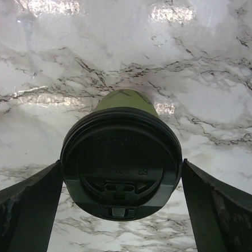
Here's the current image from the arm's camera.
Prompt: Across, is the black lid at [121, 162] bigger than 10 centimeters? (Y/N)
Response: N.

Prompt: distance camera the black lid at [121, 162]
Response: It's about 15.1 centimeters away.

